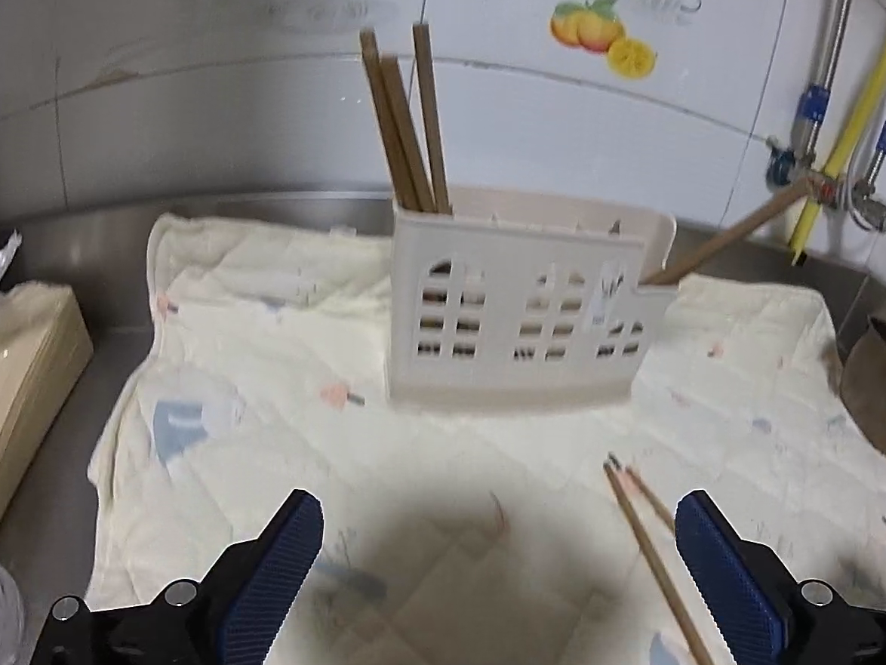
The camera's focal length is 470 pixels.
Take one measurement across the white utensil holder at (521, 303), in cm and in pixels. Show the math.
Actual span ≈ 14.9 cm
Edges: (527, 408), (538, 194)
Apparent span = √((538 − 527)² + (408 − 194)²) = 214 px
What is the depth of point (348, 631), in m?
0.19
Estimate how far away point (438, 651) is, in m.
0.19
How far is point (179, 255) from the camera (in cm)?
29.1
